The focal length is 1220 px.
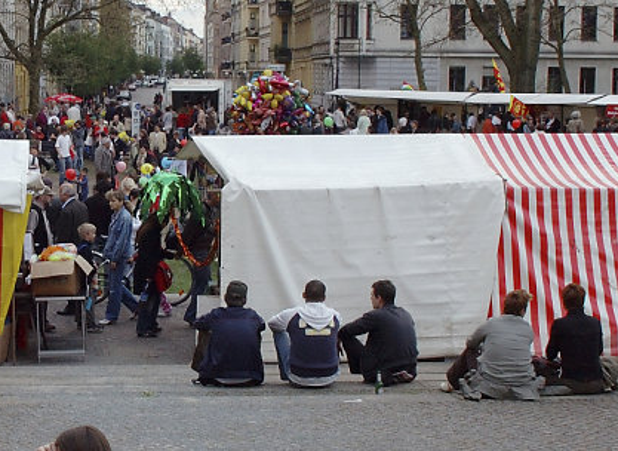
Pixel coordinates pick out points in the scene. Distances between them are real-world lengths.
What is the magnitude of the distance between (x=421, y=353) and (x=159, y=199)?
12.9 feet

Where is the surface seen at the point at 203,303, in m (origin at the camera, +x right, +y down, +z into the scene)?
(-1.23, 0.91, 14.24)

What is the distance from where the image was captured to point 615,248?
13461 millimetres

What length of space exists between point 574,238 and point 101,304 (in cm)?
619

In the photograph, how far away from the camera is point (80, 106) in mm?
58371

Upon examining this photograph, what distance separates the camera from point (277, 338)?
38.6 feet

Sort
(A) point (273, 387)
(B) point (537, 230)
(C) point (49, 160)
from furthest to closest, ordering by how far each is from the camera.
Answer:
(C) point (49, 160), (B) point (537, 230), (A) point (273, 387)

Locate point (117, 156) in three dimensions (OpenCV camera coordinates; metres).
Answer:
(-4.44, -1.61, 28.02)

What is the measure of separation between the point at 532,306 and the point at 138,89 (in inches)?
2556

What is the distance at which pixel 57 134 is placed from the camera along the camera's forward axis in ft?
117

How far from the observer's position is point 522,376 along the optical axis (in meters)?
10.8

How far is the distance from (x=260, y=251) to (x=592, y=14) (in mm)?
57100

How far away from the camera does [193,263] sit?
14946 mm

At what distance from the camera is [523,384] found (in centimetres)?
1078

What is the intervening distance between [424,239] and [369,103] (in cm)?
3030

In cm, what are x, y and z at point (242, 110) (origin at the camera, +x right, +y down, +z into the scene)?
(-137, -235, 2493)

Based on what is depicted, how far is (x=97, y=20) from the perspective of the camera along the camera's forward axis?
154ft

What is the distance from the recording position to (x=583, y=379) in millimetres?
11021

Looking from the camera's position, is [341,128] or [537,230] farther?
[341,128]

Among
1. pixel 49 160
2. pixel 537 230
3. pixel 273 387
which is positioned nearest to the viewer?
pixel 273 387

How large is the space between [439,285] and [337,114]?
930 inches

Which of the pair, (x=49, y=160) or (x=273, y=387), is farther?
(x=49, y=160)
